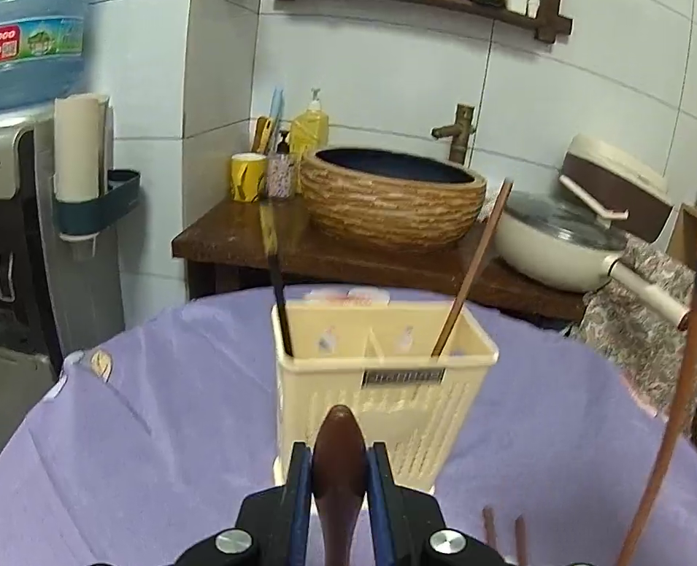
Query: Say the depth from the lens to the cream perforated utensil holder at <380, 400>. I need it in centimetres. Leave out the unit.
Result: 27
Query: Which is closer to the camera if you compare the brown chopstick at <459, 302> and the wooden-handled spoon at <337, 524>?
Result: wooden-handled spoon
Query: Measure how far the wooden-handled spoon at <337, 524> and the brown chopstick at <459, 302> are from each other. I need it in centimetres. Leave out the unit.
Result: 23
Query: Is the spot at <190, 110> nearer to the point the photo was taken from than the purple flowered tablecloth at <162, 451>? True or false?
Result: false
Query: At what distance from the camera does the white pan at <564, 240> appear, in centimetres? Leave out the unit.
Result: 72
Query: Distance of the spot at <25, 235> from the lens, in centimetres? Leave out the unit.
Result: 57
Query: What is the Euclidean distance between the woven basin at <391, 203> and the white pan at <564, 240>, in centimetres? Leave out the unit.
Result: 31
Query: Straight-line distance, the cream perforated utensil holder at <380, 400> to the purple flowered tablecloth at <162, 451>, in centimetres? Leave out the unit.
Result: 21
